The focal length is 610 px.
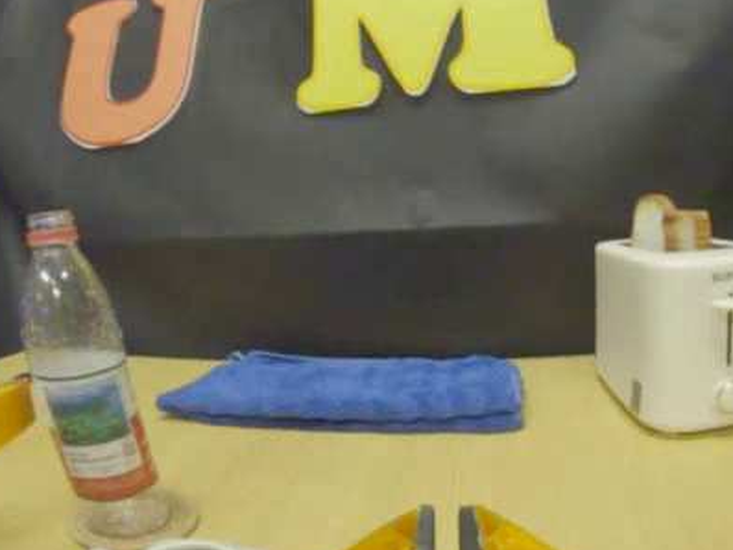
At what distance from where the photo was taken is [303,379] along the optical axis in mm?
603

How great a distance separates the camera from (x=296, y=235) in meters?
0.750

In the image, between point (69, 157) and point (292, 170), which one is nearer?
point (292, 170)

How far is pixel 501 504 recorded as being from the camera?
13.67 inches

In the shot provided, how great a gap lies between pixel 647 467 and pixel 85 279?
1.276ft

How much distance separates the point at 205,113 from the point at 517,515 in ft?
2.349

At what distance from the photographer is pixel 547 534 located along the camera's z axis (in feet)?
0.988

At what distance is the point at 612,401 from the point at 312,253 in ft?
1.363

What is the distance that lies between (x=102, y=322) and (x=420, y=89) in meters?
0.521

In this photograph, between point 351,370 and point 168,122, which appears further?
point 168,122

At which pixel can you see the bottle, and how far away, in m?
(87, 401), 0.293 m

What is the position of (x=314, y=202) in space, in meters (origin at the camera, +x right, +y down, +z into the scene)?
(-0.067, -0.104, 0.741)

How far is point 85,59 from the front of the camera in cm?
88.3

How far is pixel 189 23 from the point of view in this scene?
2.678ft

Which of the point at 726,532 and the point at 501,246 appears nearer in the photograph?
the point at 726,532

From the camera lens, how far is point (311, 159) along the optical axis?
2.433 feet

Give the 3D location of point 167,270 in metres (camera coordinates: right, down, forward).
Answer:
(-0.292, -0.005, 0.825)

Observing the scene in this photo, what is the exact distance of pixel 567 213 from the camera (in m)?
0.630
